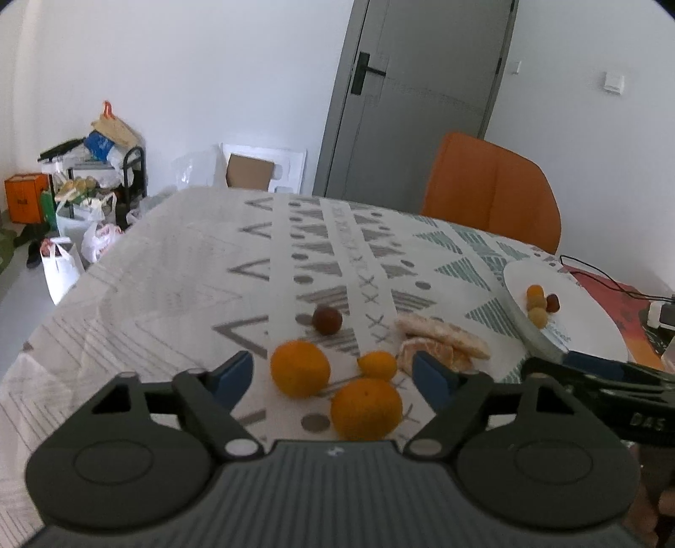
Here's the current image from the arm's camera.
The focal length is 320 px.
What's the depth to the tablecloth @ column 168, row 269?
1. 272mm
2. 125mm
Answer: 1
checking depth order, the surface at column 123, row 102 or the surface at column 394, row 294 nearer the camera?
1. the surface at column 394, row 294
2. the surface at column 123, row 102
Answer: 1
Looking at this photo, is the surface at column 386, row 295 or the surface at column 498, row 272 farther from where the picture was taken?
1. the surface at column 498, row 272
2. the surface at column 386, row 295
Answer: 1
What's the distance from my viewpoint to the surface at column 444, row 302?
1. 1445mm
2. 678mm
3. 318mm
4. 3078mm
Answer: 3
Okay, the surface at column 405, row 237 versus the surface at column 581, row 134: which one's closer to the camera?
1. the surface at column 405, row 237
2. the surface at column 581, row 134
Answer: 1
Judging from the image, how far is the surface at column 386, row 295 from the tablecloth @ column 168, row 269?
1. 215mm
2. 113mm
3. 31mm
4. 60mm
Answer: 1
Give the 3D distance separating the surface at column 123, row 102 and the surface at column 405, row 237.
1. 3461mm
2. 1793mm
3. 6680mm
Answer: 2
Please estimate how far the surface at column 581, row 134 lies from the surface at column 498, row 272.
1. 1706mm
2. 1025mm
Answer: 2
